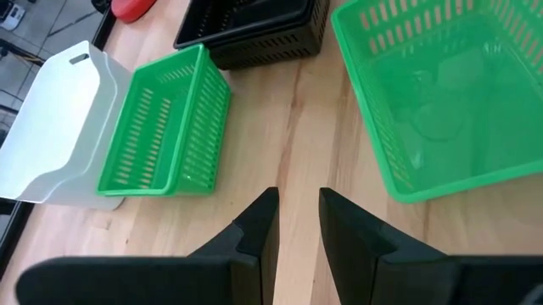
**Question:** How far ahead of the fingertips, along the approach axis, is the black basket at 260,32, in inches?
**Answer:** 7.2 in

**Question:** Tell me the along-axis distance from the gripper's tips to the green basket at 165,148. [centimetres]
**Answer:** 22.5 cm

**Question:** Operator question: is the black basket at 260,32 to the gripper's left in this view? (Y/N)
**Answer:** Y

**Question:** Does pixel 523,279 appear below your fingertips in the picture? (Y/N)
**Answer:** Y

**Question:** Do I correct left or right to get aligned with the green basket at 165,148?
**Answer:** Left

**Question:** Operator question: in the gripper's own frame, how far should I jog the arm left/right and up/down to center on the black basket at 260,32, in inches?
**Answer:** Left: 0.9 in, then up: 3.0 in

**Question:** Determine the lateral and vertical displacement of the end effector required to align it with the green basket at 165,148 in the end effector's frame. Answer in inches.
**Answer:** Left: 5.7 in, then down: 2.1 in

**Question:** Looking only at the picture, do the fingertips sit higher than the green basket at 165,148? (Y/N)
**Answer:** N

